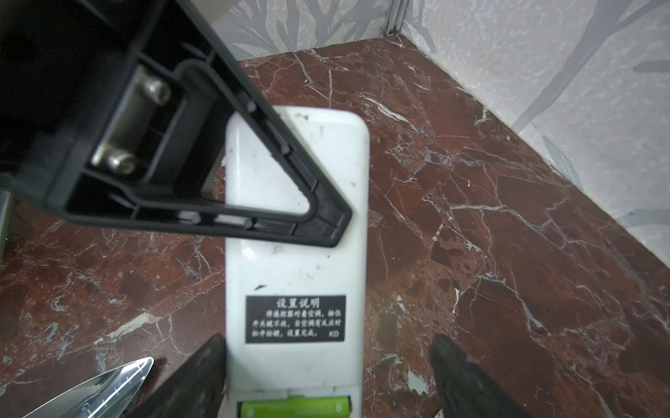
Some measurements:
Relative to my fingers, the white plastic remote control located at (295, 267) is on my left.
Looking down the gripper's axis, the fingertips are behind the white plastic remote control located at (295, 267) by 7 millimeters.
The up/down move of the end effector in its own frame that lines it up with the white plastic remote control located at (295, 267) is 31 millimeters up.
